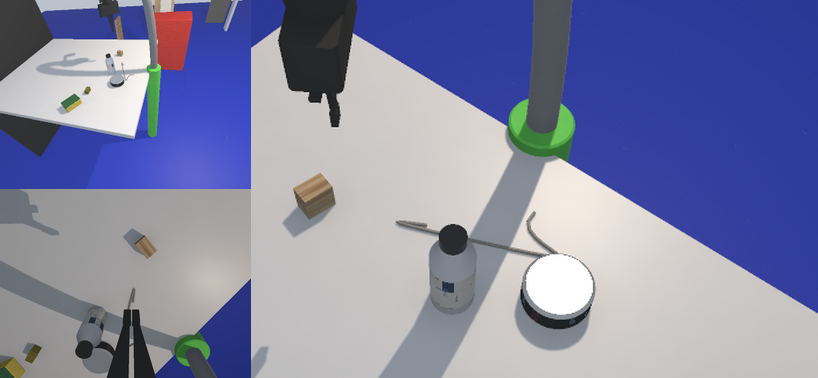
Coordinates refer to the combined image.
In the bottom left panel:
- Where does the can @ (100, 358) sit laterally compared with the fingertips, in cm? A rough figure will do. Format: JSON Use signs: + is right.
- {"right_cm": -8}
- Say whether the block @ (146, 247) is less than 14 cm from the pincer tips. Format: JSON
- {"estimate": false}
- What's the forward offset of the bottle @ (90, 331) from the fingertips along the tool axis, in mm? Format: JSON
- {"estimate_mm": 103}
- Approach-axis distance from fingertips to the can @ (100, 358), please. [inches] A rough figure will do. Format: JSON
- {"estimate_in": 6}
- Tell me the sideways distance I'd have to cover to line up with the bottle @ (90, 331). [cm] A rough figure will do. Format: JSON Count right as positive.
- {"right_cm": -8}
